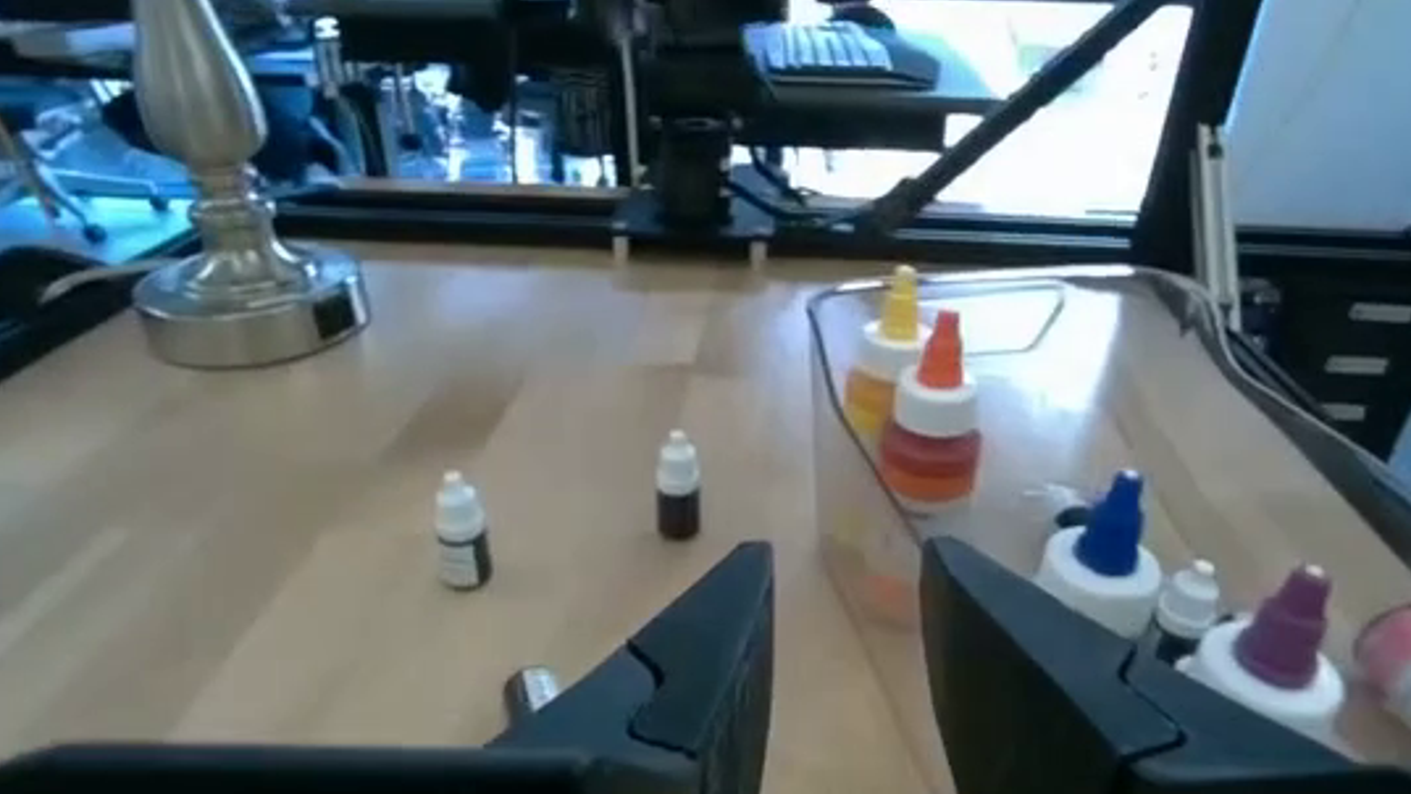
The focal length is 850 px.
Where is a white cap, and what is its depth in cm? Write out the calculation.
Pixel: (676, 458)
Edges: (679, 429), (679, 495)
Span in pixels = 495 − 429 = 66 px
True span ≈ 2.8 cm
Distance = focal length × true span / span in pixels = 850 × 2.8 / 66 = 36.1 cm
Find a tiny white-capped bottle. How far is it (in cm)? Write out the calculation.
Pixel: (461, 519)
Edges: (455, 471), (468, 588)
Span in pixels = √((468 − 455)² + (588 − 471)²) = 118 px
True span ≈ 4.8 cm
Distance = focal length × true span / span in pixels = 850 × 4.8 / 118 = 34.6 cm
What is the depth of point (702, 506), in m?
0.393
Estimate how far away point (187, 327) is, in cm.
48.5
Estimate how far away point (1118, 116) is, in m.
0.682
